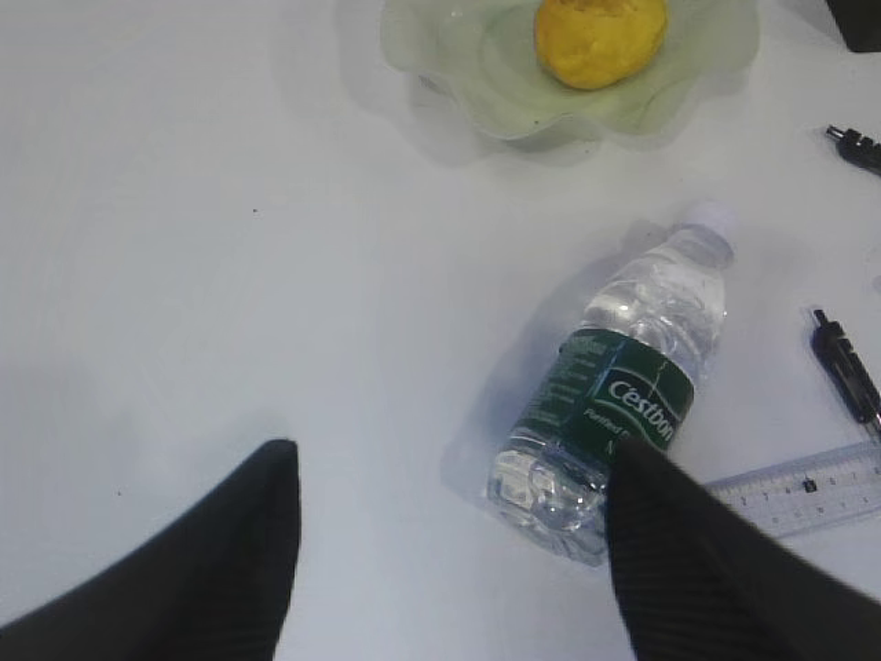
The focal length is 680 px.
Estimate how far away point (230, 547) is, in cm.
8.5
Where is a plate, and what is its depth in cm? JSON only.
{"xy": [499, 87], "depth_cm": 41.9}
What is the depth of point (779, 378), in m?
0.34
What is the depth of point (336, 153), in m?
0.40
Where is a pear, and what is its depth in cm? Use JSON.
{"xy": [598, 35], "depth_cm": 37.0}
